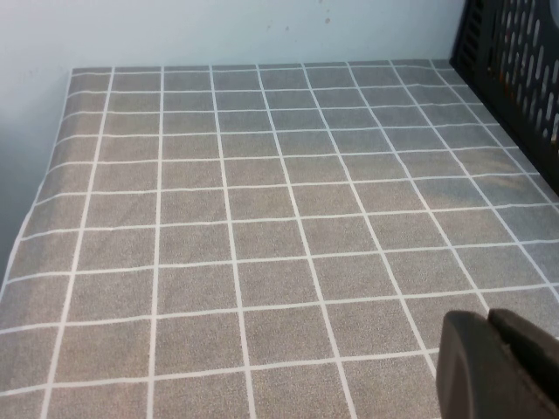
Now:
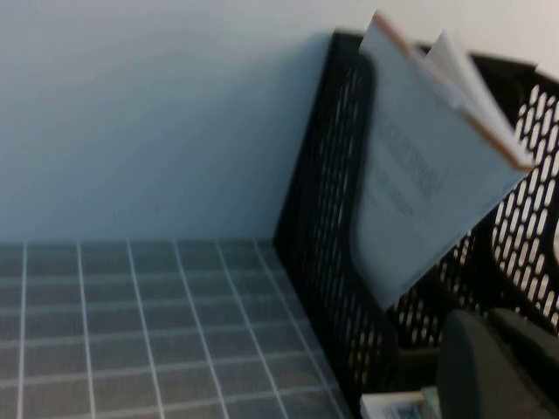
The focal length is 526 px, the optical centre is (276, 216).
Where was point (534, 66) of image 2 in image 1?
out of view
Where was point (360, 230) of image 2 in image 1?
out of view
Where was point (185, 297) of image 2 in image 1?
[363, 104]
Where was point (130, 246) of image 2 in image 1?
[304, 66]
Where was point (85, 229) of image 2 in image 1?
[260, 50]
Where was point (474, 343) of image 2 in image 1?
on the gripper
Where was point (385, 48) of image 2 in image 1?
out of view
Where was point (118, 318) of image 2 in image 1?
[300, 118]
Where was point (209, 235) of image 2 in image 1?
[381, 55]
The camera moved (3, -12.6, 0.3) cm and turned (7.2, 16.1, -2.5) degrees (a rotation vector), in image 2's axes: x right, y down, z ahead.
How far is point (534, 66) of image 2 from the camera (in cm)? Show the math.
Match in image 1: out of view, so can't triangulate
Depth ≈ 60.3 cm
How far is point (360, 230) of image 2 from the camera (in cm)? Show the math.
Match in image 1: out of view, so can't triangulate
Depth ≈ 49.9 cm
